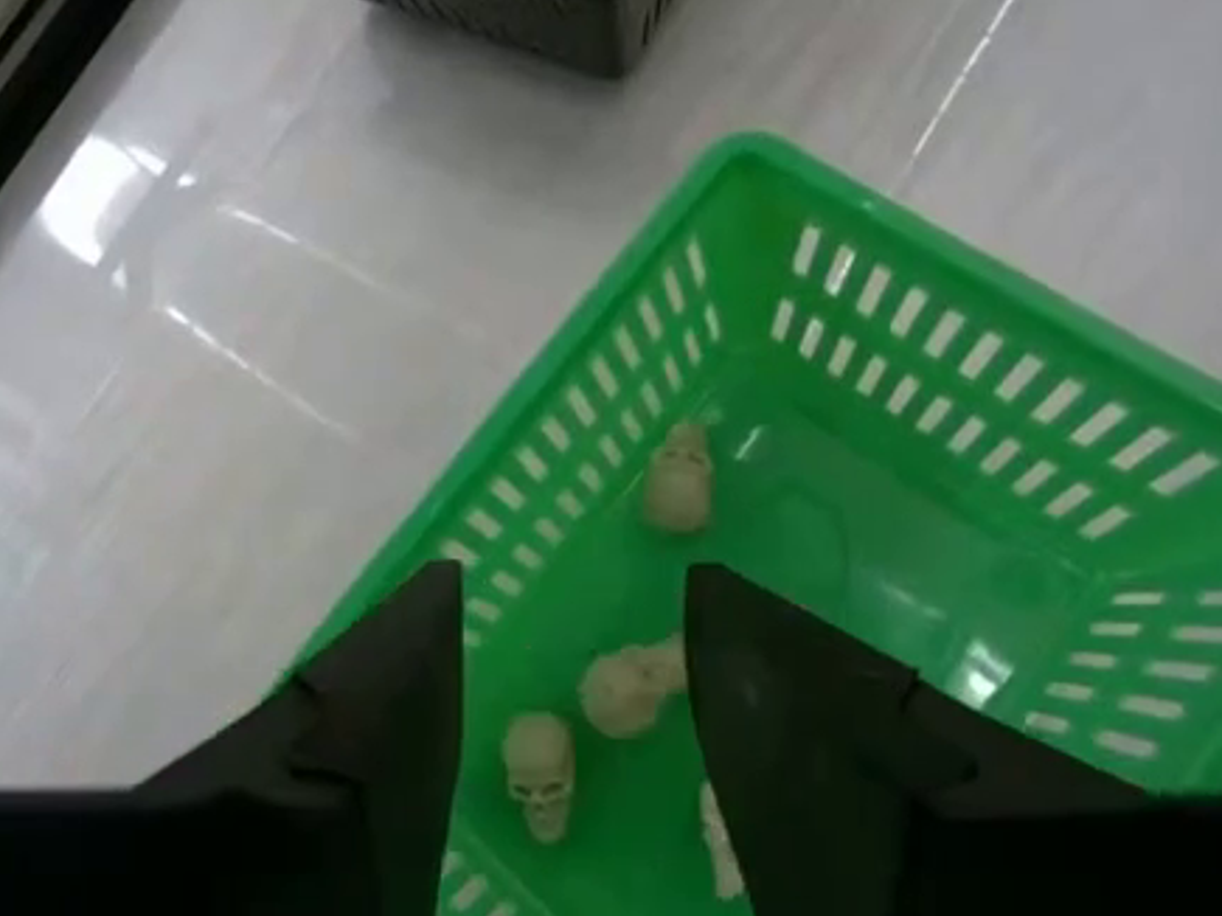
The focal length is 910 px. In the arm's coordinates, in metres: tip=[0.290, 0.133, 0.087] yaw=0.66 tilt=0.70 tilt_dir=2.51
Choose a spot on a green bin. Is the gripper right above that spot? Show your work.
Green bin: pixel (1161, 465)
Where the gripper would land: (634, 660)
Offset right in the picture ≈ 0.087 m
Offset up in the picture ≈ 0.026 m
Picture right, in the arm's axes = (cos(yaw), sin(yaw)) = (cos(0.66), sin(0.66)) = (0.790, 0.613)
Picture up, in the arm's axes = (-sin(yaw), cos(yaw)) = (-0.613, 0.790)
Move = offset right · picture right + offset up · picture up = 0.087 · (0.790, 0.613) + 0.026 · (-0.613, 0.790) = (0.053, 0.074) m
New position = tip + move = (0.290, 0.133) + (0.053, 0.074) = (0.343, 0.207) m
Length of the move = √(0.053² + 0.074²) = 0.091 m
Lined up (within 0.02 m)? 0.091 ≥ 0.02, so no
